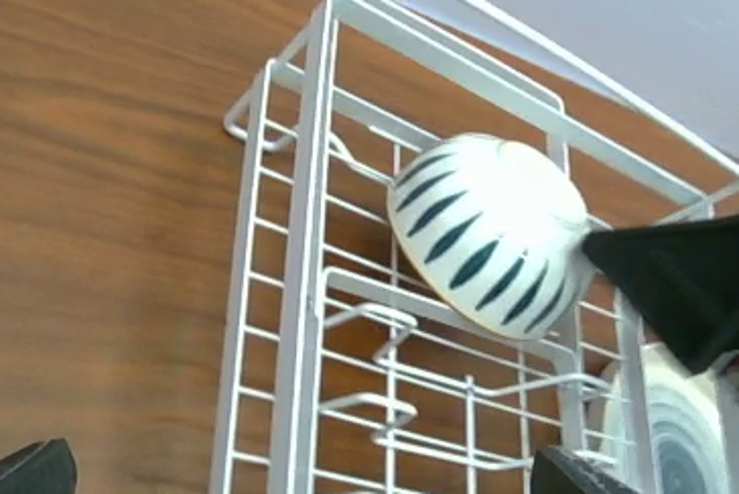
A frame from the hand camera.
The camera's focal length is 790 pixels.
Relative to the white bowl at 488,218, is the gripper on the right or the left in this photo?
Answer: left
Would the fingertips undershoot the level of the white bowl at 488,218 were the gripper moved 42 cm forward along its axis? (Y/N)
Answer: N
